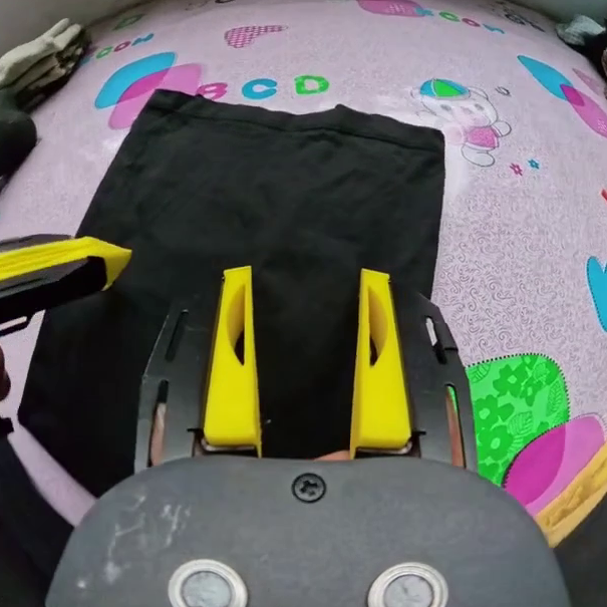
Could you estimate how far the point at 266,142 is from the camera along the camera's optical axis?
9.62 inches

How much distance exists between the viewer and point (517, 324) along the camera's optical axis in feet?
0.669

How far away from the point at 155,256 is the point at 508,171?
37.4cm

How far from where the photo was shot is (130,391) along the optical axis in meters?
0.200

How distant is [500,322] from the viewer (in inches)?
8.10

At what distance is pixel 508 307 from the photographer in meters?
0.208

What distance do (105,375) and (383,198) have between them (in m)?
0.283

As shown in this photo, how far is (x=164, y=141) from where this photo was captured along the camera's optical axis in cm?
24.8

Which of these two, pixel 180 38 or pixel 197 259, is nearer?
pixel 197 259

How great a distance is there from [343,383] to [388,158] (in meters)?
0.201

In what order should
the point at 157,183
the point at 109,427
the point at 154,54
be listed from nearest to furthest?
1. the point at 109,427
2. the point at 157,183
3. the point at 154,54

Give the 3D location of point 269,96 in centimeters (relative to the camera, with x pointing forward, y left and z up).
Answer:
(28.1, 4.4, 24.9)

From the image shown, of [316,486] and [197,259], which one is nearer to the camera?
[316,486]

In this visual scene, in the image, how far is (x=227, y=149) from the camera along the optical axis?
0.243m

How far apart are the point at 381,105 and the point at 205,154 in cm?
21.1

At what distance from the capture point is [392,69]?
28.6 centimetres

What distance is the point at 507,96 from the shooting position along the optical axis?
10.62 inches

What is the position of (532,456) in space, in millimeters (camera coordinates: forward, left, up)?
(176, -195, -141)

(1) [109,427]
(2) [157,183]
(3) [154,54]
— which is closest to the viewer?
(1) [109,427]

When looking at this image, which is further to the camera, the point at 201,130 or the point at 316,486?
the point at 201,130

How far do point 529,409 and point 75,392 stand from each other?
39.5 cm

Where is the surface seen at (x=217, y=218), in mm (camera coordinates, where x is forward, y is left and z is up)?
(223, 74, 71)

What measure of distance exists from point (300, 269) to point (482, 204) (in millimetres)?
193
